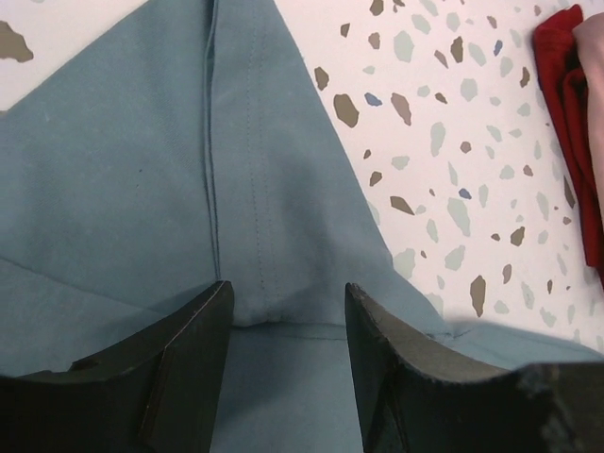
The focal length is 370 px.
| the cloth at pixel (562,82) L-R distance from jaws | Right 0.208 m. |
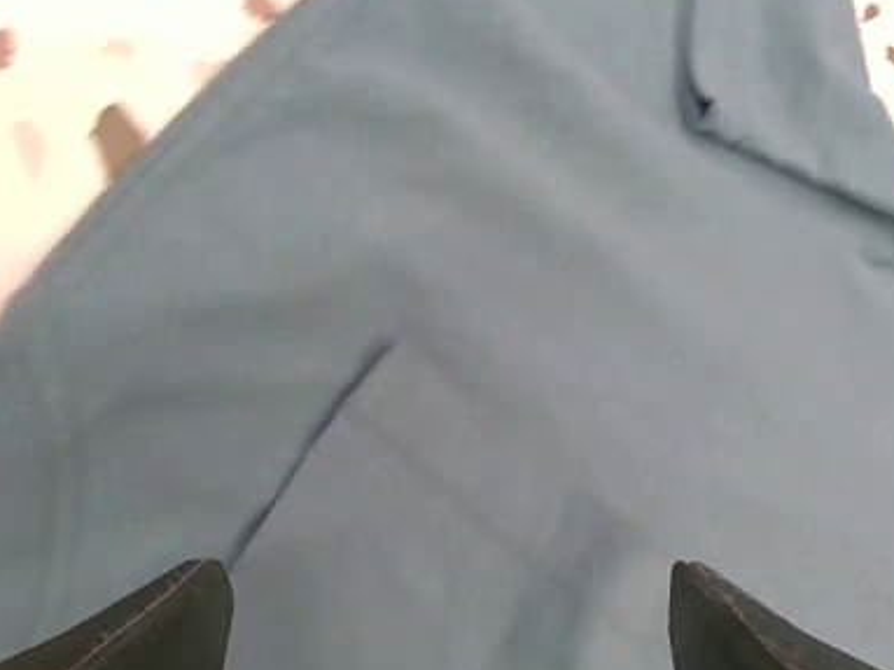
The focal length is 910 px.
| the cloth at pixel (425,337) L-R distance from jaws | Left 0.011 m. |
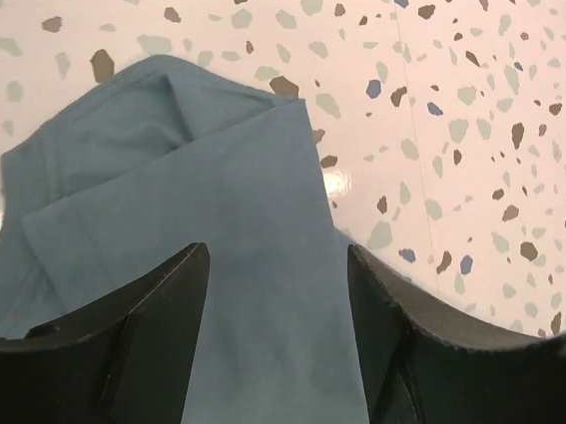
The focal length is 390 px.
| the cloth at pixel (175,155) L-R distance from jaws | Left 0.066 m. |
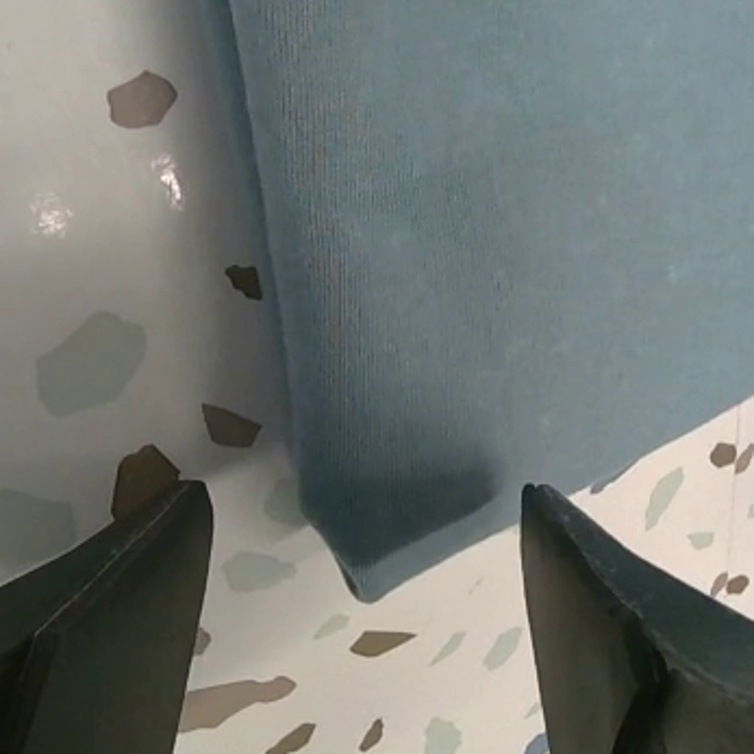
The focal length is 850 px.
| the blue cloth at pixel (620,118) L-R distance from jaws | Right 0.047 m. |
